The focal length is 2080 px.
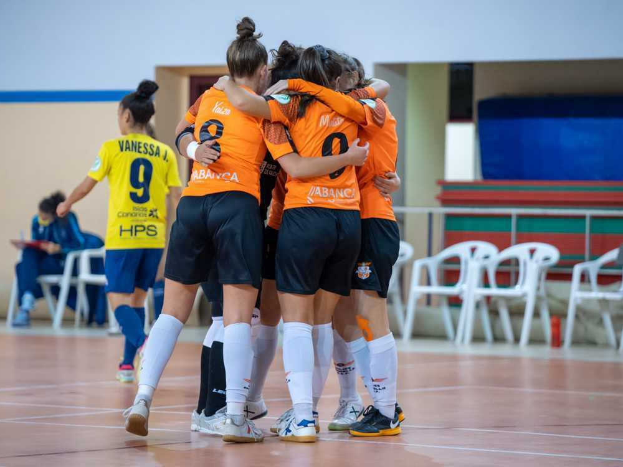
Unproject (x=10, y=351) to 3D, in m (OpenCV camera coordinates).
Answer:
(-2.11, 0.83, 14.57)

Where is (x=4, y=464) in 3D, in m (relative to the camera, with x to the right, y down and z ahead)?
(-0.96, 0.73, 6.54)

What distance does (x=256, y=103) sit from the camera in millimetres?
7409

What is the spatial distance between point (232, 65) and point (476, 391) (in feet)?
12.4

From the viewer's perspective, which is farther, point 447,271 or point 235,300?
point 447,271

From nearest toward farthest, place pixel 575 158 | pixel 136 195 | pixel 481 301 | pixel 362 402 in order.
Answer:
pixel 362 402, pixel 136 195, pixel 481 301, pixel 575 158

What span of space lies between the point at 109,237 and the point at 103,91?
9.22m

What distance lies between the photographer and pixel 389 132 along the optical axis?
27.5 feet

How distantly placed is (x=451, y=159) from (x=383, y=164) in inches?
1216

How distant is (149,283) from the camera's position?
11.7 metres

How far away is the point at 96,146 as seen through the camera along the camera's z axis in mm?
20535

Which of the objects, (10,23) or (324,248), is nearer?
(324,248)

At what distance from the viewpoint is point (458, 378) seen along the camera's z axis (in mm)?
12263

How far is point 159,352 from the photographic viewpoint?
25.6ft

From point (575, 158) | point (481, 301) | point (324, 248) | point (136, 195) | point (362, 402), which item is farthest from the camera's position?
point (575, 158)

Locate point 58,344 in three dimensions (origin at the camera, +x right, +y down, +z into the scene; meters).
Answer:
(-1.92, 0.84, 15.75)

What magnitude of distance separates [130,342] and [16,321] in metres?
7.85

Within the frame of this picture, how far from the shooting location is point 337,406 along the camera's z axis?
32.1 feet

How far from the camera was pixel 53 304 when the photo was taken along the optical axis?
20.2m

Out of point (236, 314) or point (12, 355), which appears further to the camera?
point (12, 355)

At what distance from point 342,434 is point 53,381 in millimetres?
3501

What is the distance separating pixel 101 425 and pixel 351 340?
1.06 meters

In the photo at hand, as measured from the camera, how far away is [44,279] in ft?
63.7
